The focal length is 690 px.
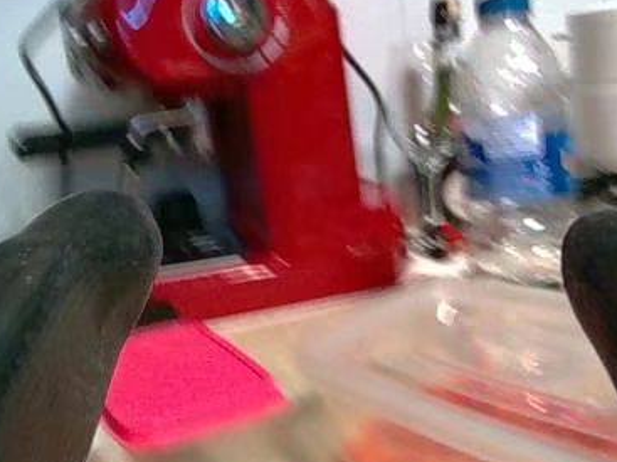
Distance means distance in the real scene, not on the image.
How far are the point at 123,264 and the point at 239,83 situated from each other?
452 mm

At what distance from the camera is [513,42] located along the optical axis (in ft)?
1.219

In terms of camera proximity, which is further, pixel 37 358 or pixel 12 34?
pixel 12 34

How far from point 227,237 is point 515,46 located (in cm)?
33.7

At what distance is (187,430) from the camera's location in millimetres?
239

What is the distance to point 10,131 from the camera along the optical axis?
64.9 cm

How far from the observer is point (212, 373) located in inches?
10.92

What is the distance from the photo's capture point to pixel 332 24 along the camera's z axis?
0.524 metres

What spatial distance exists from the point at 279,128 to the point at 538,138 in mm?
222

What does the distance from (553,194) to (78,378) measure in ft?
1.101

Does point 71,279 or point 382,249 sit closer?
point 71,279

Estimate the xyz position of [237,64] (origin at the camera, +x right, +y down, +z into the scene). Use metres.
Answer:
(-0.053, -0.126, 0.507)

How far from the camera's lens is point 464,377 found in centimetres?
29.8

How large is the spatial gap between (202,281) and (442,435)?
1.031 ft

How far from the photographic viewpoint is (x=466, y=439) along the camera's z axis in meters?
0.242

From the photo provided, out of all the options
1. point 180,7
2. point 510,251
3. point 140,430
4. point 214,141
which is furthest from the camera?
point 214,141

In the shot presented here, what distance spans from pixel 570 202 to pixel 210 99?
322 mm

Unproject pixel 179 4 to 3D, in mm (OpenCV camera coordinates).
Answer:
(-94, -165, 484)

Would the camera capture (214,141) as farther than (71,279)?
Yes

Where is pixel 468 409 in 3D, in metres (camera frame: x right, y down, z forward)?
(0.061, 0.067, 0.268)

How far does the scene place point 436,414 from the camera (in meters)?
0.258

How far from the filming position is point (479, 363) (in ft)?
1.013

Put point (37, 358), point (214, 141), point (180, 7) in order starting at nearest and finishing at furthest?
point (37, 358), point (180, 7), point (214, 141)
